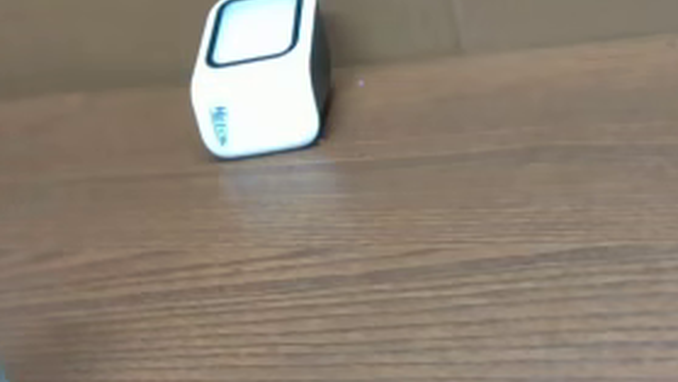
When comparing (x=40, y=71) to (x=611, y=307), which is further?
(x=40, y=71)

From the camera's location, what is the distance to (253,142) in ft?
1.888

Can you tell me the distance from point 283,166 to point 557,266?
0.229 meters

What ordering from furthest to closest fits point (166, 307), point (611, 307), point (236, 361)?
point (166, 307) > point (236, 361) > point (611, 307)

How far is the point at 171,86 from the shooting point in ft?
2.558

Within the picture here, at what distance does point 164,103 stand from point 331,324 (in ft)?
1.261

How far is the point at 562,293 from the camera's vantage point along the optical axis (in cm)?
38.2

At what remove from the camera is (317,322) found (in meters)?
0.411

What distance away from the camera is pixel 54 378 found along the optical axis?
426 mm

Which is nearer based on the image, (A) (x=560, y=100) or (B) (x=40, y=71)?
(A) (x=560, y=100)

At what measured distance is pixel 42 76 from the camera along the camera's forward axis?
2.748 ft

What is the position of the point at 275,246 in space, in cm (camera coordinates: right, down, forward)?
(-3.7, 3.2, 47.7)

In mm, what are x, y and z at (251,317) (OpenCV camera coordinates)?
(-45, 65, 427)

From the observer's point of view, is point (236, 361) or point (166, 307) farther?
point (166, 307)

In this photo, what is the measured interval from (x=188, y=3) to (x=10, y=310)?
0.338 metres

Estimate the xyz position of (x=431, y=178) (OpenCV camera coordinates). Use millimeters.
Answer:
(59, -9, 501)

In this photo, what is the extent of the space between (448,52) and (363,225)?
0.806ft

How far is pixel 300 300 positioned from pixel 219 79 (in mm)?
205

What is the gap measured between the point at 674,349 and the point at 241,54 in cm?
36.0

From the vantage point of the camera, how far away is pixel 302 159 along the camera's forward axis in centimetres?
56.3

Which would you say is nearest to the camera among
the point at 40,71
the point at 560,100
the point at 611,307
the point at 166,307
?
the point at 611,307

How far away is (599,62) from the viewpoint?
22.81 inches

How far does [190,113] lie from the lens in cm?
69.2
